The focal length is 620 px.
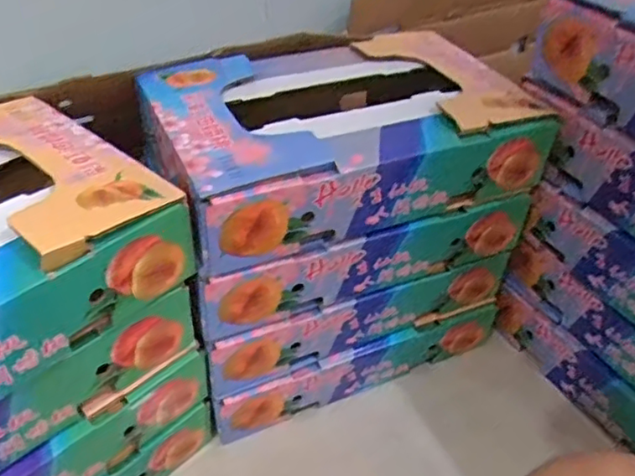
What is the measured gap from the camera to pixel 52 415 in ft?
1.773

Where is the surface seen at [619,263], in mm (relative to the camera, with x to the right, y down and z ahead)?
(322, 27, 657)

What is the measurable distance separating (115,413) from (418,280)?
0.362 metres

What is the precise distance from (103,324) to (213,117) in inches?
8.89

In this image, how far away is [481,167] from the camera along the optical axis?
66.8cm

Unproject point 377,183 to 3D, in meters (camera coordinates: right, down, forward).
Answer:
(0.058, -0.053, 0.594)

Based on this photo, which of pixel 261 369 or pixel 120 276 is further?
pixel 261 369

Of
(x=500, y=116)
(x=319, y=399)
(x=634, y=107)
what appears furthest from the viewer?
(x=319, y=399)

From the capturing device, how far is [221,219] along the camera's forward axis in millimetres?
533

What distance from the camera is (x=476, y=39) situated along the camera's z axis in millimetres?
1124

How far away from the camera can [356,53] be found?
2.519 feet

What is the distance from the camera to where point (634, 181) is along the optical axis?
1.972ft

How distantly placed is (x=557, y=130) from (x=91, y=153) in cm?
45.9

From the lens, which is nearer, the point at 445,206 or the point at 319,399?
the point at 445,206

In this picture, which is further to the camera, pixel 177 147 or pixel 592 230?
pixel 592 230

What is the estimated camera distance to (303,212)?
57.5 cm

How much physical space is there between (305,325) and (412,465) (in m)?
0.214

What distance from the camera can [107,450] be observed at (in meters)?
0.612

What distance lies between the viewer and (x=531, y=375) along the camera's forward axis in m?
0.855

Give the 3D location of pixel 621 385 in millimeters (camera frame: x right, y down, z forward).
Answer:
(364, 177, 737)

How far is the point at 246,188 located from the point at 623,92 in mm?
367

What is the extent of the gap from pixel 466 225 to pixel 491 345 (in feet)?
0.877

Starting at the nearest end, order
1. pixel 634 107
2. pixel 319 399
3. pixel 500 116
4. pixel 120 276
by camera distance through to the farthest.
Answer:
pixel 120 276, pixel 634 107, pixel 500 116, pixel 319 399
